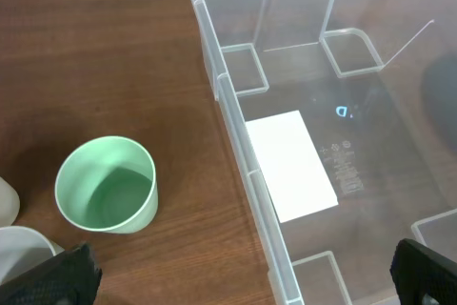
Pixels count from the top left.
left or right for the green cup
=> left
What's the remaining forward stroke to the green cup, in m? Number only.
=> 0.192
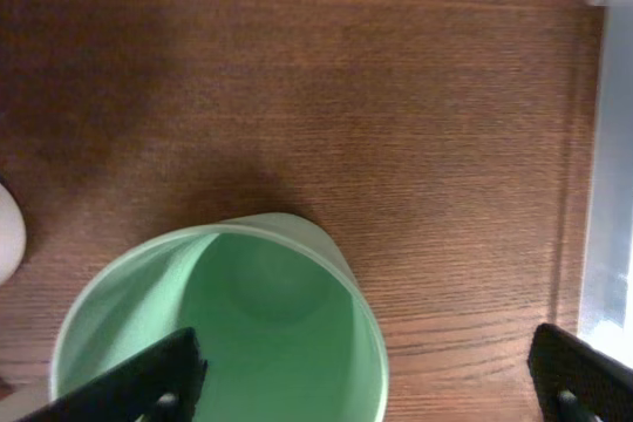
left or right for the green cup
=> left
What's the remaining forward stroke to the green cup, in m? Number only.
=> 0.067
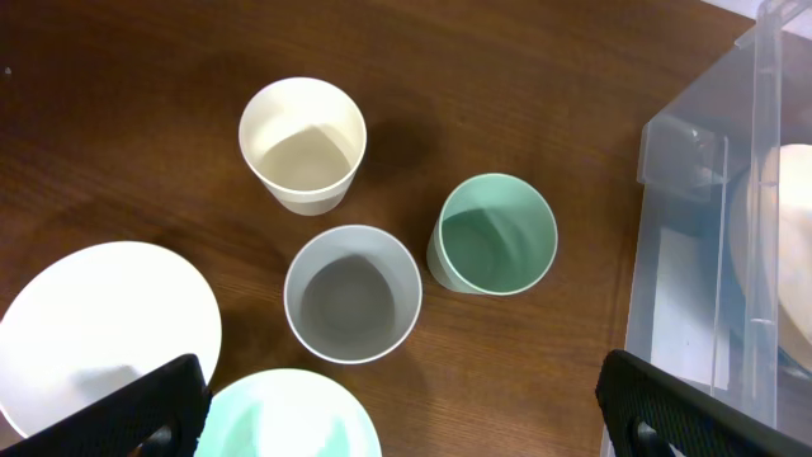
left or right for the green cup at [495, 236]
=> right
What's the remaining forward stroke to the green cup at [495, 236], in m? Number only.
=> 0.220
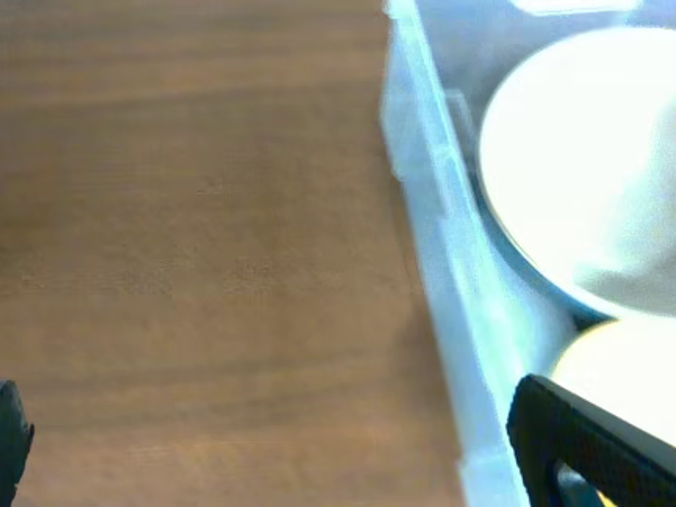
left or right for the bowl at [625, 149]
=> right
What's the remaining forward stroke to the bowl at [625, 149], in m? Number only.
=> 0.292
